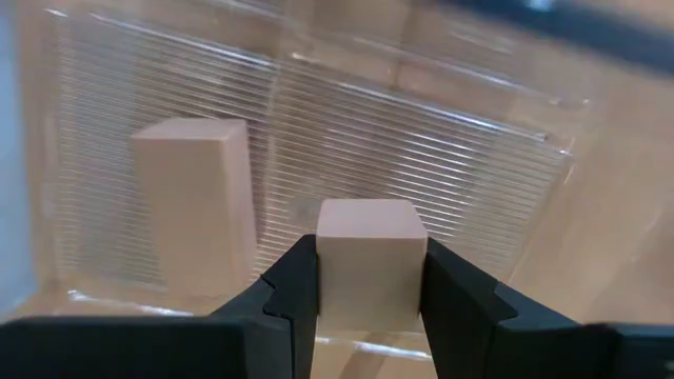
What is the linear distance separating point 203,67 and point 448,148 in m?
0.096

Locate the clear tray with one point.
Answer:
[442,148]

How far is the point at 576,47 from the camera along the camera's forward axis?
12.5cm

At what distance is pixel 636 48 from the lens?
0.414 feet

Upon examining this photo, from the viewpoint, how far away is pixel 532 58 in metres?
0.125

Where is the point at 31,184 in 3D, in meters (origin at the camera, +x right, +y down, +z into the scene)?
(-0.123, -0.003, 0.134)

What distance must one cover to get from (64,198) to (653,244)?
26.9 centimetres

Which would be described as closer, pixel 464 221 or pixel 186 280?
pixel 186 280

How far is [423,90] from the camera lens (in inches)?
4.94

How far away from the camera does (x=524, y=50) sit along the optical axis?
0.124 m

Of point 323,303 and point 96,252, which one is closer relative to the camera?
point 323,303

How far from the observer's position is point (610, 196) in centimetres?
15.2

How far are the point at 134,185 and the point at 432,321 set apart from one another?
0.405 feet

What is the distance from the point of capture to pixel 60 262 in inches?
5.86

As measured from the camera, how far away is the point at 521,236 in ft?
0.514

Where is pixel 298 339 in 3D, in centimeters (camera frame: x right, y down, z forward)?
(-0.8, 2.9, 6.6)

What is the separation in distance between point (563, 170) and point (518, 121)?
0.034 meters
